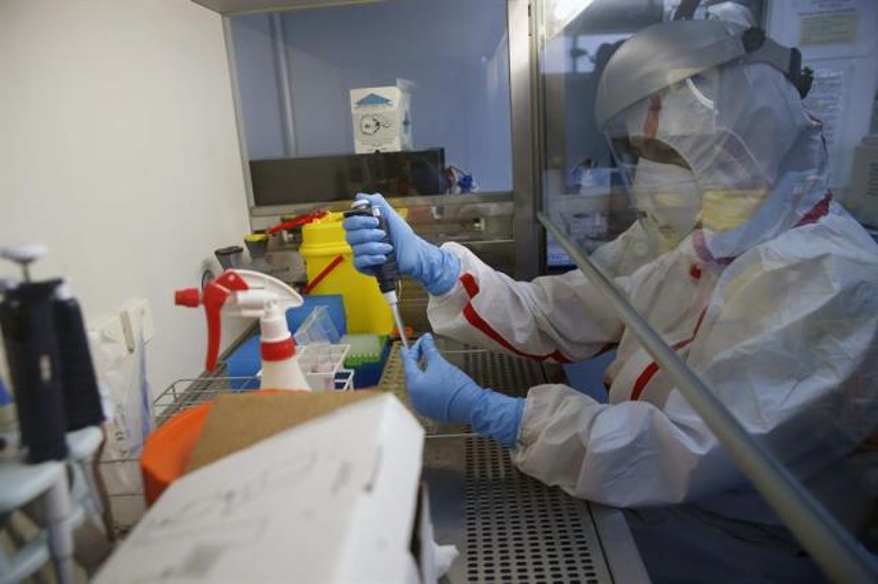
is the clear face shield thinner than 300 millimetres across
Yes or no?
yes
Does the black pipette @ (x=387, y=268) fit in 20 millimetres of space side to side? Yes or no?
no
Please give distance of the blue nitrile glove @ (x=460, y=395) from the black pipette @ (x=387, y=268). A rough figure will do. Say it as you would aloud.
two hundred fifty-six millimetres
